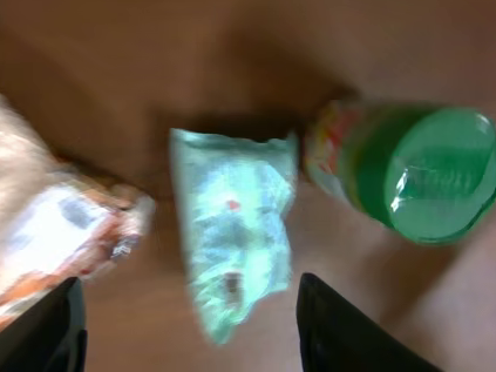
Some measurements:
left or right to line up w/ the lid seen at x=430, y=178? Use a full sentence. Measured against the claw, the lid seen at x=430, y=178 lies right.
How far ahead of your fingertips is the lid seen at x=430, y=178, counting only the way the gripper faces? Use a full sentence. The gripper's remaining advance to be level with the lid seen at x=430, y=178 is 83 mm.
